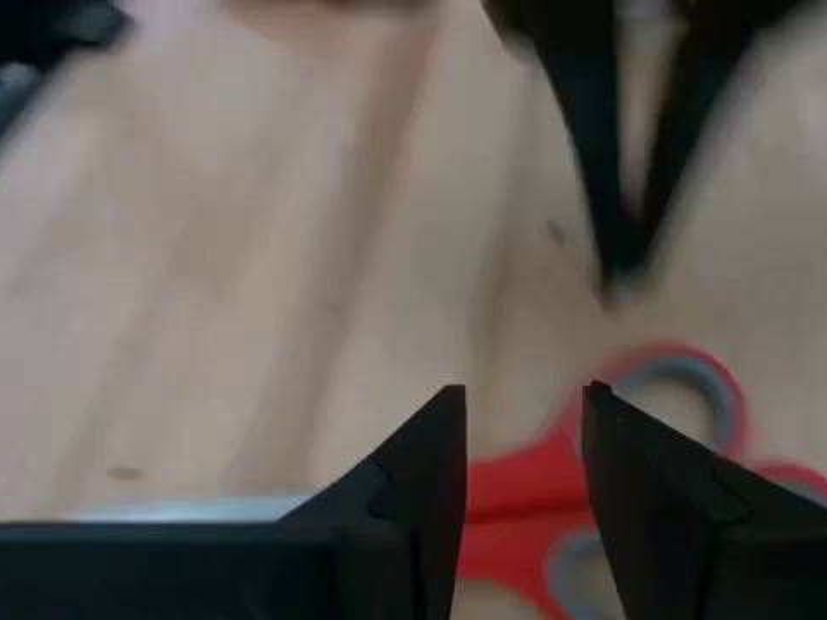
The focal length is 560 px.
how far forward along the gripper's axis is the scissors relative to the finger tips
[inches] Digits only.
0.4
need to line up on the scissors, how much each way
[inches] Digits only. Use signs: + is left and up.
-0.2, -1.6
